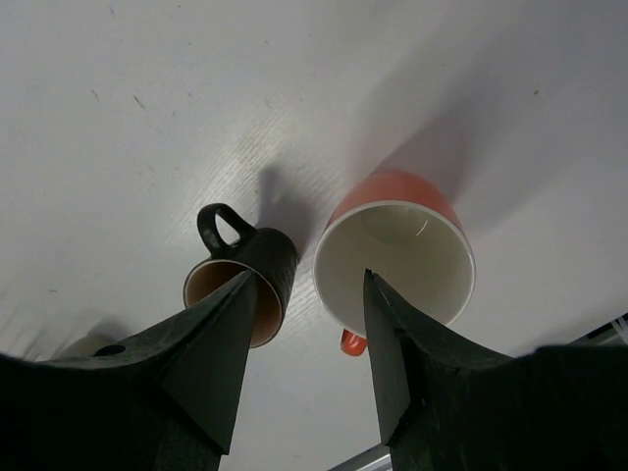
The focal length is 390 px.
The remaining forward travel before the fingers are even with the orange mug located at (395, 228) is 10.5 centimetres.
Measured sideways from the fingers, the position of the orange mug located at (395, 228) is 5.9 centimetres right.
